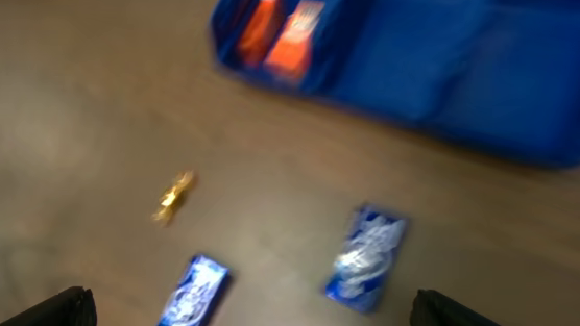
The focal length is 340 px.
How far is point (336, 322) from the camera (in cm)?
27.3
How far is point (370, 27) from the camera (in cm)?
34.1
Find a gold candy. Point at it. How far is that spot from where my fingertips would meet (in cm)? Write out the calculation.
Where the fingertips would meet: at (258, 290), depth ≈ 9.9 cm
Gold candy: at (173, 196), depth ≈ 33.7 cm
Forward = object depth − fingertip depth = 33.7 − 9.9 = 23.8 cm
Right of the fingertips ≈ -8.2 cm
Down from the fingertips ≈ -2.0 cm
Total distance = √(forward² + right² + down²) = √(23.8² + (-8.2)² + (-2.0)²) = 25.3 cm
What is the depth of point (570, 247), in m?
0.245
